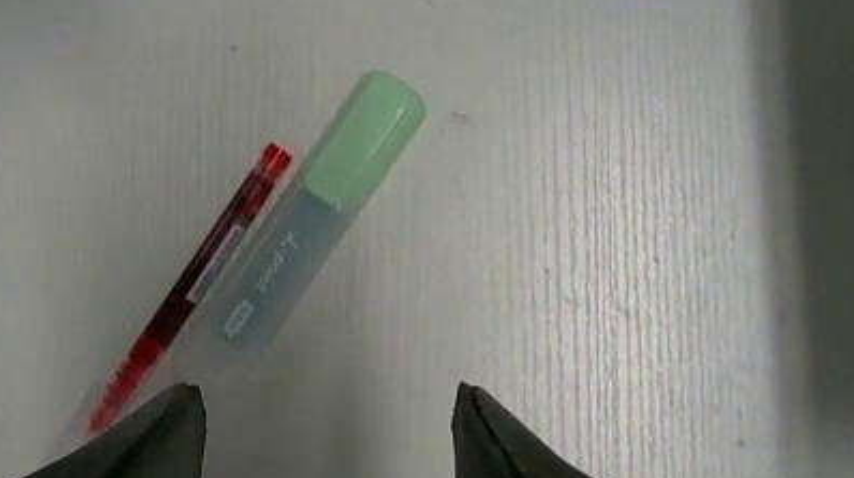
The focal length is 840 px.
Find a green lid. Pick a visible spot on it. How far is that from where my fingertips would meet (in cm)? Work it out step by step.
Where the fingertips would meet: at (327, 406), depth ≈ 14.9 cm
Green lid: at (378, 116), depth ≈ 26.1 cm
Ahead = object depth − fingertip depth = 26.1 − 14.9 = 11.2 cm
Right of the fingertips ≈ 1.1 cm
Down from the fingertips ≈ -7.7 cm
Straight-line distance = √(ahead² + right² + down²) = √(11.2² + 1.1² + (-7.7)²) = 13.6 cm
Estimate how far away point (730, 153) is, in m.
0.266
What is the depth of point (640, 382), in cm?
26.9
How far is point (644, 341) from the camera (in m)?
0.269
